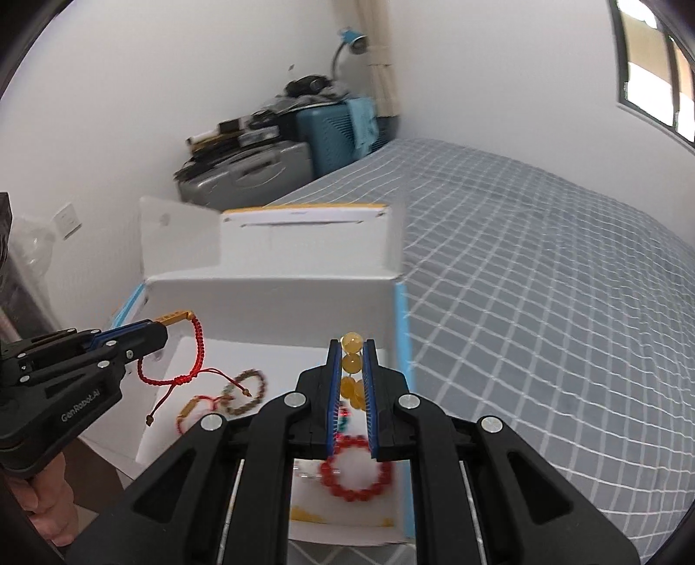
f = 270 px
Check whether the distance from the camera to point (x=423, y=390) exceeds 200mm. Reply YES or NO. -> YES.
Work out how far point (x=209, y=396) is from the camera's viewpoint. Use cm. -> 28.6cm.
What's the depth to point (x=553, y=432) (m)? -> 0.216m.
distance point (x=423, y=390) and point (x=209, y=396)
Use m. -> 0.270m.
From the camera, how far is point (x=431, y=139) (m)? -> 1.031m.
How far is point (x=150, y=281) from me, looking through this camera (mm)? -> 282mm.
